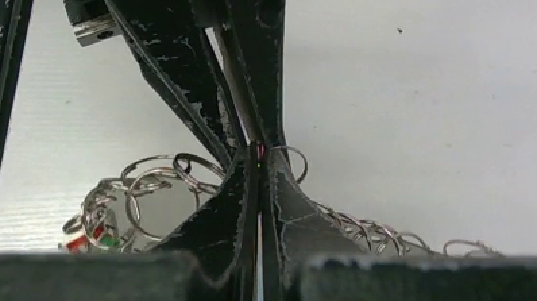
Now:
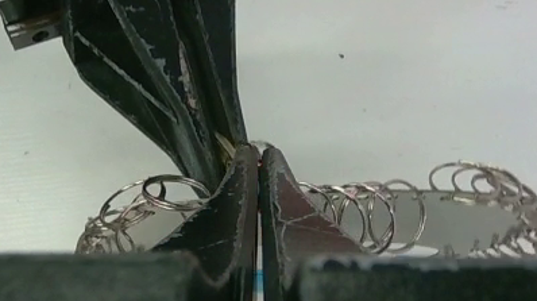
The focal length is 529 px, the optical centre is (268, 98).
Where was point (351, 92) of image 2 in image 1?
[405, 71]
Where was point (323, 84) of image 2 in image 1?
[376, 60]
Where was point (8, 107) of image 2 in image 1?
[54, 53]
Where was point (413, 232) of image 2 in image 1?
hidden
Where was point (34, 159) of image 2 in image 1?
[75, 110]
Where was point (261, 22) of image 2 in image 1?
out of view
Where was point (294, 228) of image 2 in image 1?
on the gripper
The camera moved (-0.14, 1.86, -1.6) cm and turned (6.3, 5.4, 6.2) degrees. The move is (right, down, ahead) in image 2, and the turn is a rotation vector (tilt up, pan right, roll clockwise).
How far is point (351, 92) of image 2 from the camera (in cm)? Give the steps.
In image 1: (405, 71)
Lens distortion: small
With the camera's turn undone = (405, 71) rotated by (-6.3, -5.4, -6.2) degrees = (352, 117)
Disparity in y = 117 - 92 = 25 px
Pixels from centre = 117 - 98 = 19 px
Depth = (focal length * move down - pixels from centre * move ahead) / disparity = (529 * 1.86 - 19 * (-1.6)) / 25 = (983.94 - (-30.4)) / 25 = 1014.34 / 25 = 40.6 cm
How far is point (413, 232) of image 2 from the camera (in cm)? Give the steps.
In image 1: hidden, so can't triangulate
Estimated depth ≈ 16.7 cm
